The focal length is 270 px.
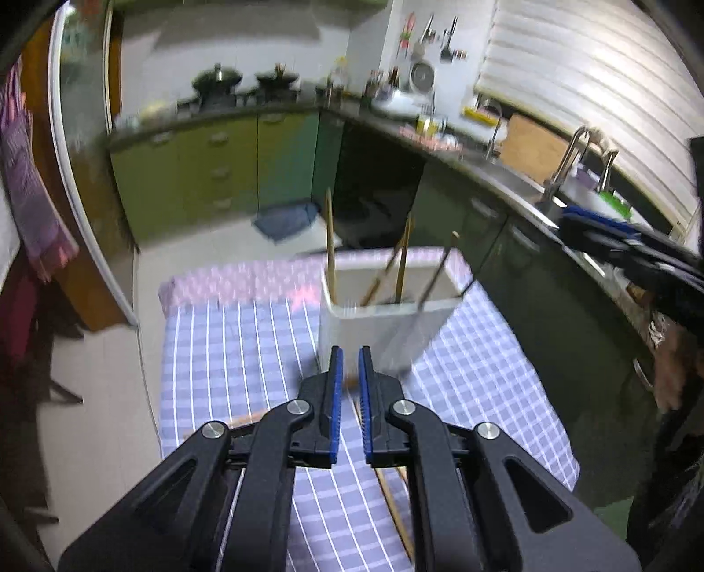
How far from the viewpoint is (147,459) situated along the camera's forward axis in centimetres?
68.2

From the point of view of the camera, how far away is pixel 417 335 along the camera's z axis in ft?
0.97

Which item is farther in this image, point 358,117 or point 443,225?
point 358,117

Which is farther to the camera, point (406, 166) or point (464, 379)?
point (406, 166)

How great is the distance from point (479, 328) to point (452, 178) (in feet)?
2.18

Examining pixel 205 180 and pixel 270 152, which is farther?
pixel 270 152

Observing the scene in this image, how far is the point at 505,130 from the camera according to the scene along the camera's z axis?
108.3 cm

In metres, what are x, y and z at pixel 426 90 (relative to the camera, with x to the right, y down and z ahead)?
(0.465, -1.194, 1.265)

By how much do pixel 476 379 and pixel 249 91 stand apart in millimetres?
2129

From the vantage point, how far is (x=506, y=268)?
2.691 feet

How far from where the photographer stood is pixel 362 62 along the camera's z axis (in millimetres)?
1508

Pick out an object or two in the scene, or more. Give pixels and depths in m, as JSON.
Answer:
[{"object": "sink", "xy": [528, 185], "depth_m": 0.953}, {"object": "white utensil holder", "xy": [387, 326], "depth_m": 0.263}, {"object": "purple checked tablecloth", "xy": [247, 352], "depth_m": 0.358}]

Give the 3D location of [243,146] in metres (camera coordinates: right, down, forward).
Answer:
(-0.616, -0.830, 1.341)

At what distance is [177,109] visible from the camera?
1147 mm

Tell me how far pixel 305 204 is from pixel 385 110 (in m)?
0.93

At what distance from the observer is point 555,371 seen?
2.350 feet

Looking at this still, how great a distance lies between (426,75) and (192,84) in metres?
1.40

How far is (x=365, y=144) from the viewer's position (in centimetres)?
121.8
